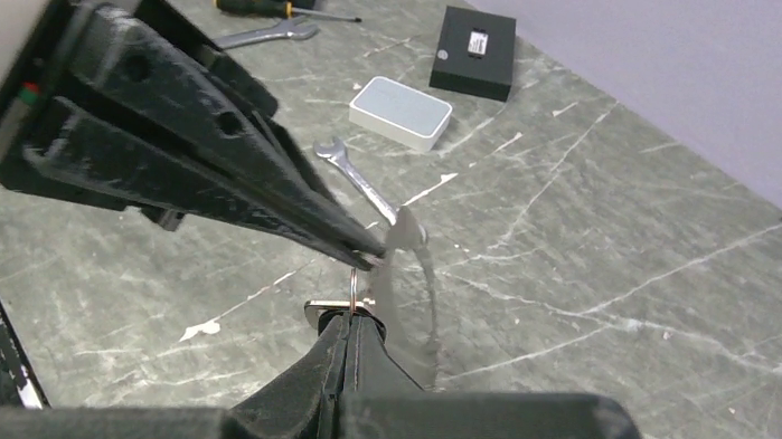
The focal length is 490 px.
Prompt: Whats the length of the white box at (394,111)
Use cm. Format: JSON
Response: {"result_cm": 10.7}

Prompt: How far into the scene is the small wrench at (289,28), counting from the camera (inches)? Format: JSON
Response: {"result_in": 25.7}

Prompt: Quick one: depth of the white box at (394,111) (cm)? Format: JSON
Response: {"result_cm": 55.2}

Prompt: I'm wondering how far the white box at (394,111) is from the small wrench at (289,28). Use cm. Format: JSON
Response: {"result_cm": 22.4}

